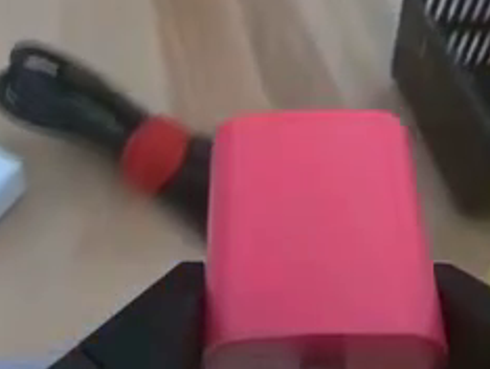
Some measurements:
Operator: How wide must the gripper open to fit around the pink charger block? Use millimetres.
Robot: 30 millimetres.
Operator: what depth is the pink charger block at
Use millimetres.
Robot: 90 millimetres.
